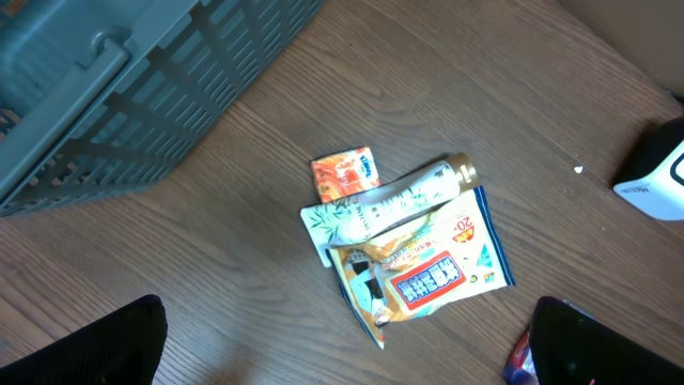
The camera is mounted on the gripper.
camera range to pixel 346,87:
448 mm
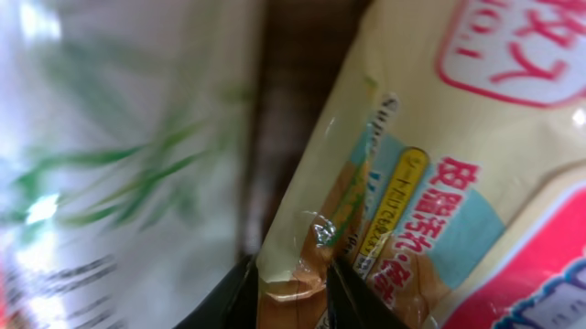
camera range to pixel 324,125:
90 mm
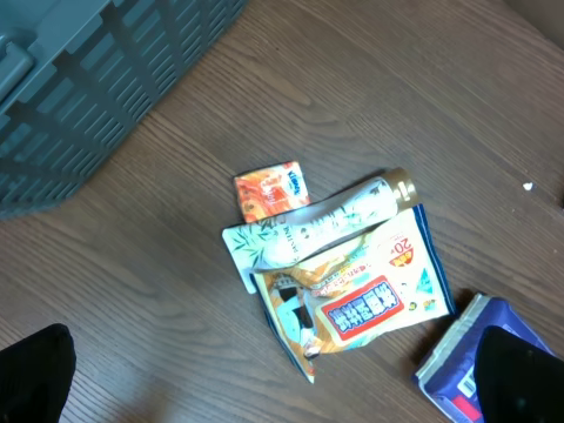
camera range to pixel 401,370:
458 mm
